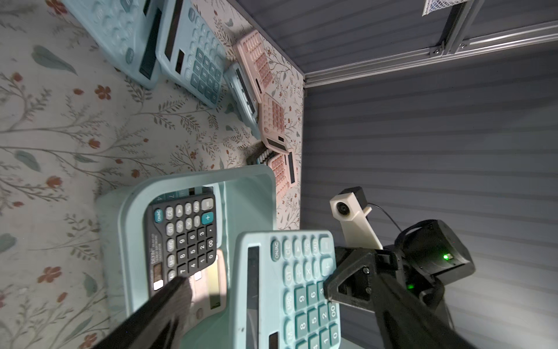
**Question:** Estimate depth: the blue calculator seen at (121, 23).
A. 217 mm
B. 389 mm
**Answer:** A. 217 mm

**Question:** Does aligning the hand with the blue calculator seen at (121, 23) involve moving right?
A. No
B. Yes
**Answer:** A. No

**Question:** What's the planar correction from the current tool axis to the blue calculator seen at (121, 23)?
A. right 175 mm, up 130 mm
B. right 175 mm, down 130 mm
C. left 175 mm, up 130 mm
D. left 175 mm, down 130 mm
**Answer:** C. left 175 mm, up 130 mm

